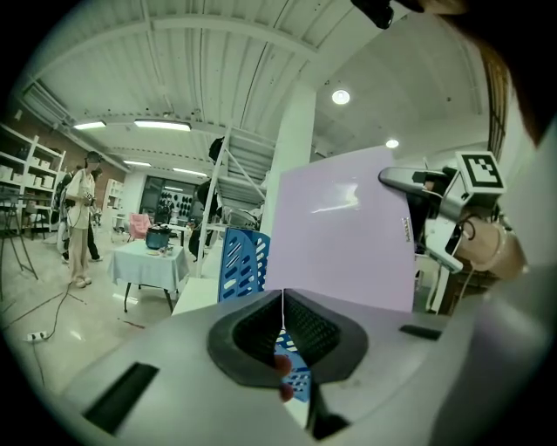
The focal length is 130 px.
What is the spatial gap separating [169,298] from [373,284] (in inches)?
66.46

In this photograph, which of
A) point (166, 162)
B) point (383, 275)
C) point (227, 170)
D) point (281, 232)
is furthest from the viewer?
point (166, 162)

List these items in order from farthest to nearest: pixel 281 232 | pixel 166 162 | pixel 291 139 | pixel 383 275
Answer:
pixel 166 162, pixel 291 139, pixel 281 232, pixel 383 275

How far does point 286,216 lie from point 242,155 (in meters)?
1.465

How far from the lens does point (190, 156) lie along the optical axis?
3471 millimetres

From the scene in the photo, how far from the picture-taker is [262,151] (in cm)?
129.0

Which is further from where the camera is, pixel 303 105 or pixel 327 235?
pixel 303 105

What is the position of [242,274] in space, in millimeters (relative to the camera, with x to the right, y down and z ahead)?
(-70, 100, 242)

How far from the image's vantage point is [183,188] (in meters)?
4.133

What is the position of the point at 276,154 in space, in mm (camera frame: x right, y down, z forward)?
(-16, -582, 1035)

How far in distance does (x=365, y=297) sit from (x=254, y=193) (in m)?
1.392

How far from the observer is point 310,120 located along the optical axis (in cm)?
102.5

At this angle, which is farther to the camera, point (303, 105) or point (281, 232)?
point (303, 105)

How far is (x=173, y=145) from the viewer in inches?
111.30

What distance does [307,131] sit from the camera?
1013 millimetres

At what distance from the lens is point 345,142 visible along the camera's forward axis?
5.321 metres

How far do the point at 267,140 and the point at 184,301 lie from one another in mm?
1381

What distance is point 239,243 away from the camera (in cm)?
25.5

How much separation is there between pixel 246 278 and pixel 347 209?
0.712ft

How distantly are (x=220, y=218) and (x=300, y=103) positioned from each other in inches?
94.57

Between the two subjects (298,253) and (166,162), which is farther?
(166,162)

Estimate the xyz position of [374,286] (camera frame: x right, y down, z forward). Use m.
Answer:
(0.138, 0.092, 0.154)

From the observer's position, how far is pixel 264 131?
2255 millimetres
